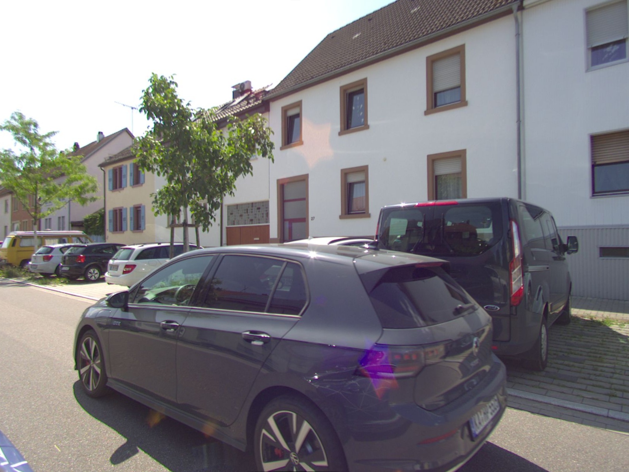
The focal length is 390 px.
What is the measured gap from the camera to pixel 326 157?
593 inches

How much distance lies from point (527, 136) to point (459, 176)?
87.3 inches

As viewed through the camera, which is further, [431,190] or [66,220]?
[66,220]

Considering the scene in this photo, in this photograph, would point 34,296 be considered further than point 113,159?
No

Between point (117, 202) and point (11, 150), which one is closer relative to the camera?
point (11, 150)

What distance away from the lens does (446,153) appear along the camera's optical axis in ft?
39.5

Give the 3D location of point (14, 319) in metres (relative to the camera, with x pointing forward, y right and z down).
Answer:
(7.73, -6.11, 1.66)

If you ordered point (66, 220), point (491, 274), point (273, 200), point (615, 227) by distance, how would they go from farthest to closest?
1. point (66, 220)
2. point (273, 200)
3. point (615, 227)
4. point (491, 274)

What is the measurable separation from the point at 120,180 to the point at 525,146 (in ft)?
83.8

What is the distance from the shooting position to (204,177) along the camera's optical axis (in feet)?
30.3

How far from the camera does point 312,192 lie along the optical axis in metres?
15.5

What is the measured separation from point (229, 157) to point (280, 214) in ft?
26.3

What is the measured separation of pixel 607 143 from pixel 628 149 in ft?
1.40

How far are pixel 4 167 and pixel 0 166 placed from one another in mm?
127

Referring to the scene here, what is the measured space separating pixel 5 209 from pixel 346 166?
50.6 m

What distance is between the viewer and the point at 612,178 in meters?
12.0

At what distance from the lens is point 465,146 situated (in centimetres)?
1170

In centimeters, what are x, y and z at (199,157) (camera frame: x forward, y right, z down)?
(956, -284, -188)

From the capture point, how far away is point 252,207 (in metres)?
18.1

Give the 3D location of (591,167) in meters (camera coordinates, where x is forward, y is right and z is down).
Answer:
(9.78, 6.68, -1.61)

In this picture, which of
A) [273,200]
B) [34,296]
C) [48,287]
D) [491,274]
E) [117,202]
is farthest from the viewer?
[117,202]

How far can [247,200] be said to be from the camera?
712 inches

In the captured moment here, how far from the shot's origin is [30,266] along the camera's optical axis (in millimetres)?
15948
